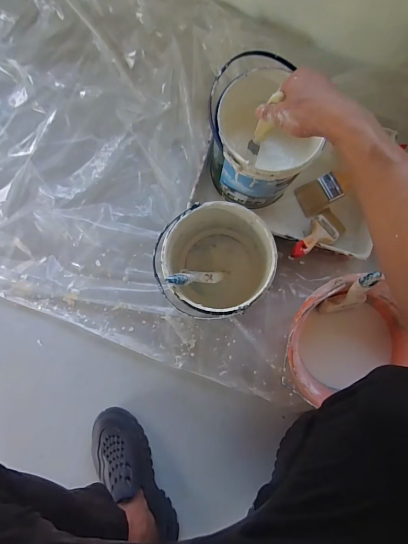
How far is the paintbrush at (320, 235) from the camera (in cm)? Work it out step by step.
Edges: (292, 257), (338, 219)
Physical size parallel to the image plane ≈ 11.9 cm
Size in pixels = sqrt((338 - 292)^2 + (257 - 219)^2) = 60 px
Focal length ≈ 310 px
Depth = focal length * physical size / size in pixels = 310 * 11.9 / 60 = 61.5 cm
